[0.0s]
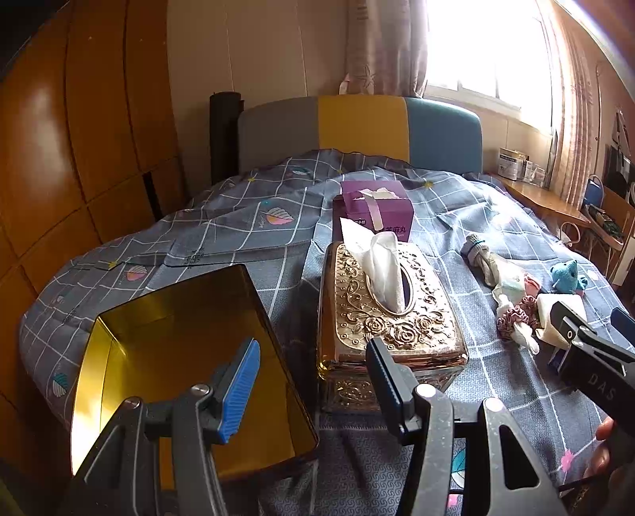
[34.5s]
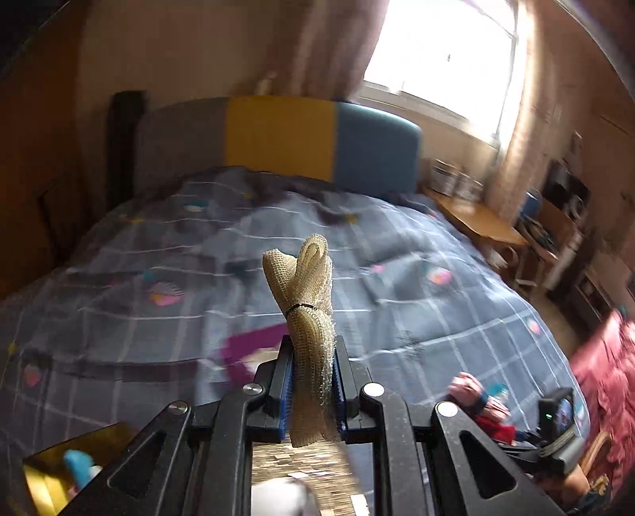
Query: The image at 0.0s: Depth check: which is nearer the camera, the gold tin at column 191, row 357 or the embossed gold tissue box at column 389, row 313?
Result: the embossed gold tissue box
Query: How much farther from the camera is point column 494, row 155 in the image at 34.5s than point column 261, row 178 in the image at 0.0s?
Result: 38.0 cm
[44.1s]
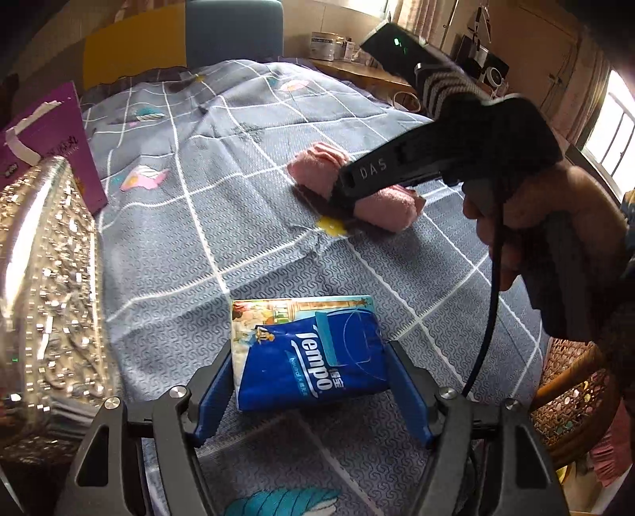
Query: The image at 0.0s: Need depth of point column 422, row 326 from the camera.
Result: ~16.9 cm
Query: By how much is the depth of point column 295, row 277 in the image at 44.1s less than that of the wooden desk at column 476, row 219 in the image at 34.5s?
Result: 79.0 cm
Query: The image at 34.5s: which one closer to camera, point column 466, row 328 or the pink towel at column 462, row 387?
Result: the pink towel at column 462, row 387
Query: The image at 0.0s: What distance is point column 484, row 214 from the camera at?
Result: ~52.8 cm
